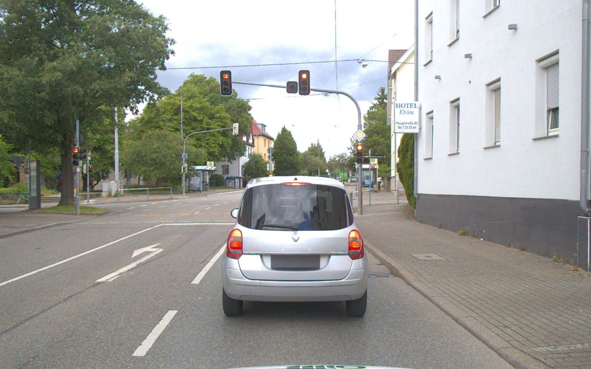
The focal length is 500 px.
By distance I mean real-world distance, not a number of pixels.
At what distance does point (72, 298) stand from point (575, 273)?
7.21m

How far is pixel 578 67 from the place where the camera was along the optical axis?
8194 mm

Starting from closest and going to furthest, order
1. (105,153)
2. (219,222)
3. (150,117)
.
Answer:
1. (219,222)
2. (105,153)
3. (150,117)

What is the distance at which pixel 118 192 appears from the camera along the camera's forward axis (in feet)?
149

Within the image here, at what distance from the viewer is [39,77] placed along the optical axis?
23011 mm

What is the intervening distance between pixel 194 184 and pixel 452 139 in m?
42.5

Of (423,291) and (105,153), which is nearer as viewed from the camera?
(423,291)

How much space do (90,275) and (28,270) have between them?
58.3 inches

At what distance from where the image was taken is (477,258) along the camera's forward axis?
29.9 ft

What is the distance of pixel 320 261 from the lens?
528 cm

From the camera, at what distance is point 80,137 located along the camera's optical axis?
22938 mm

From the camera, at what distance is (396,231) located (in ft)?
45.9

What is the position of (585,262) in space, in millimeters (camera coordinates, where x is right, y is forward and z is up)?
(4488, 7832, -1219)

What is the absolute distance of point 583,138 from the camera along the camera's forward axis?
26.2 ft

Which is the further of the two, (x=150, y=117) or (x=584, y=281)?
(x=150, y=117)

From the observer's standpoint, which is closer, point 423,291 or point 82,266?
point 423,291

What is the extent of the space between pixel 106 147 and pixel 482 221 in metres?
53.2

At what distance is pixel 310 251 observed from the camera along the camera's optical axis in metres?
5.25

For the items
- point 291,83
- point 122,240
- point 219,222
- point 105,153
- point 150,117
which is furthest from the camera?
point 150,117

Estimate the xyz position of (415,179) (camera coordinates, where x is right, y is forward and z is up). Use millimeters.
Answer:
(4023, 17428, 72)

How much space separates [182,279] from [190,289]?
0.82m

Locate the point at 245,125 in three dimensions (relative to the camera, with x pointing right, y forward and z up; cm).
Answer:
(-767, 6964, 742)

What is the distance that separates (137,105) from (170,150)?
68.0ft
